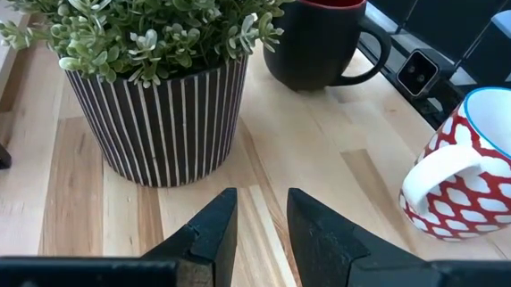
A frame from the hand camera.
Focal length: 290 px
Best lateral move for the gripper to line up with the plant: left.
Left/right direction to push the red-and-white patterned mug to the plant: left.
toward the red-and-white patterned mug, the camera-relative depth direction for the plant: farther
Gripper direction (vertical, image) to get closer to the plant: up.
